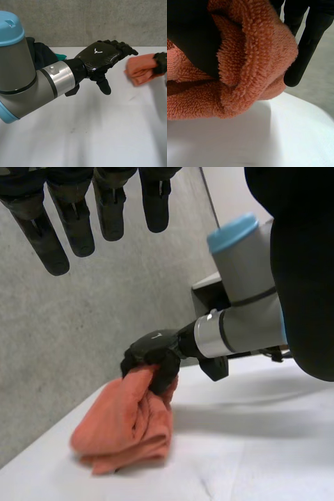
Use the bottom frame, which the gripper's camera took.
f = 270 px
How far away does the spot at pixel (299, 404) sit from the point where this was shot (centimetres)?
Approximately 43.9 centimetres

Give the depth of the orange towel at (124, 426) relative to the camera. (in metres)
Approximately 0.394 metres

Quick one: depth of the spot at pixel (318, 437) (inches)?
Approximately 14.1 inches

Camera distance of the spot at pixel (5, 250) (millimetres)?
Approximately 723 millimetres

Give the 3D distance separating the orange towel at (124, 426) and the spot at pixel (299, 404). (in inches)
Approximately 11.0 inches

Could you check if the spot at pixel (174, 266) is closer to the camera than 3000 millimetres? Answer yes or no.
Yes

